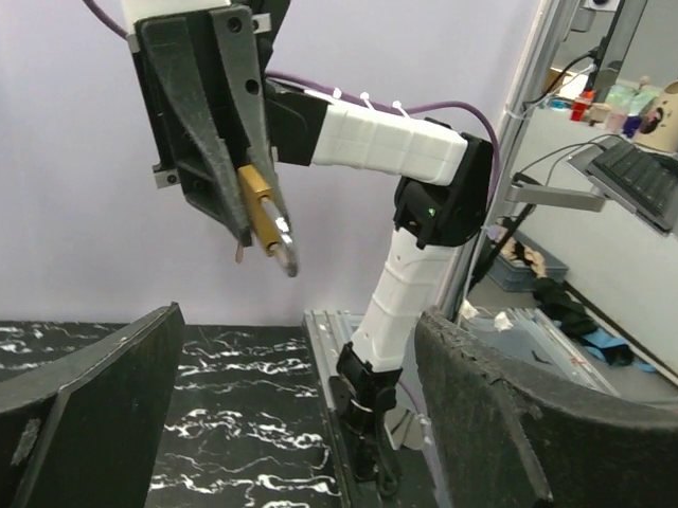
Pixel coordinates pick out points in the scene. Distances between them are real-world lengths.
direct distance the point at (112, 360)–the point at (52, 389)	18 millimeters
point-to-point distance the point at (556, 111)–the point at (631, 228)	1033 millimeters
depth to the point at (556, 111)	3145 millimeters
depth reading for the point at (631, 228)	2506 millimeters
